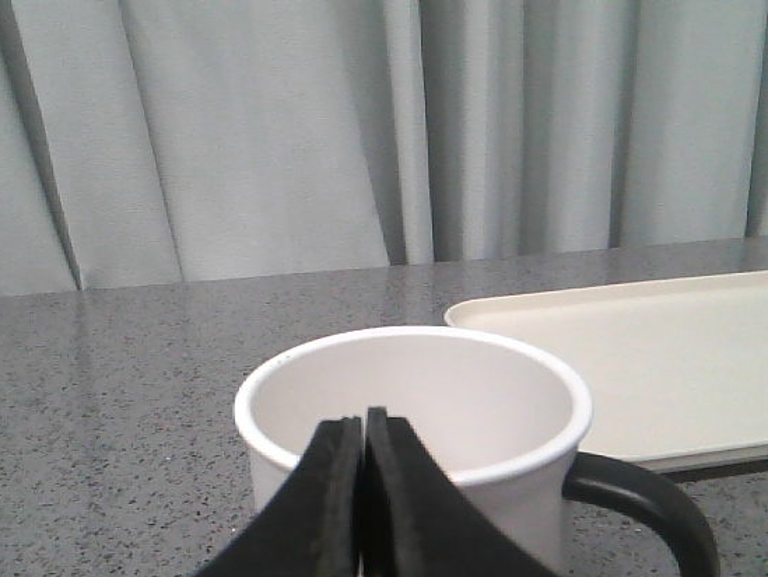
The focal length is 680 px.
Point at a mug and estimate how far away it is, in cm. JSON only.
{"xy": [498, 409], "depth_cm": 21.3}
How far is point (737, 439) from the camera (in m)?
0.314
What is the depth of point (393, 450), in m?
0.101
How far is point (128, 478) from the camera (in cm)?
31.2
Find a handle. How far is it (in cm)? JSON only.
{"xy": [620, 486], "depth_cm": 15.8}
